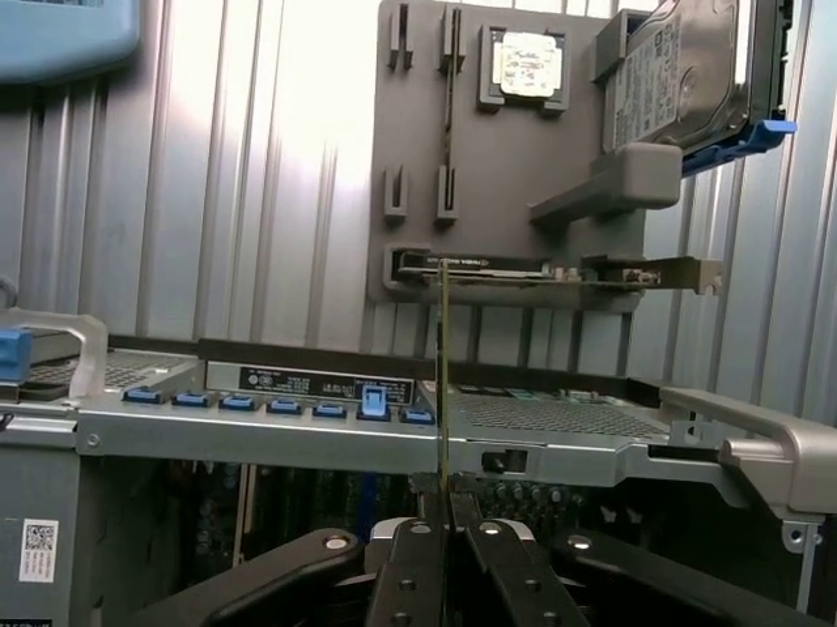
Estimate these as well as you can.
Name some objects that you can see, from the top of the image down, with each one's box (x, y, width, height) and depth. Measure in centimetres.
1. light blue plastic device: [0, 0, 141, 85]; 31.0 cm
2. gray mounting panel: [367, 0, 278, 312]; 37.3 cm
3. silver hard drive: [603, 0, 187, 155]; 27.3 cm
4. metal server chassis: [0, 342, 837, 276]; 23.5 cm

